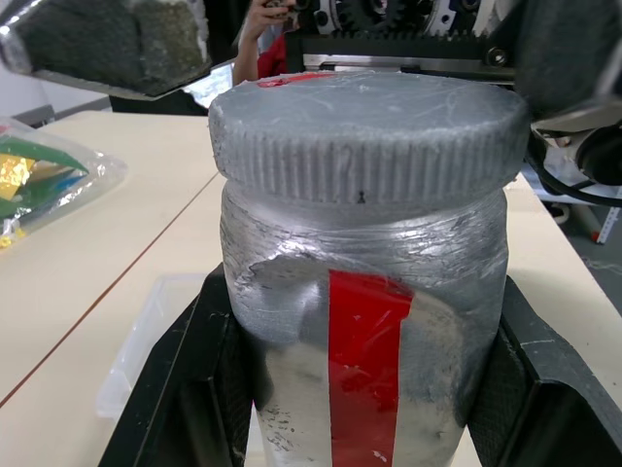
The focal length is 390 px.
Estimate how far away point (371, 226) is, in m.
0.053
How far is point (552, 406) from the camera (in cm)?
5.7
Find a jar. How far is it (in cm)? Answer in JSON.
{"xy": [363, 293], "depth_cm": 5.6}
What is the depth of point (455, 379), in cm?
6.4
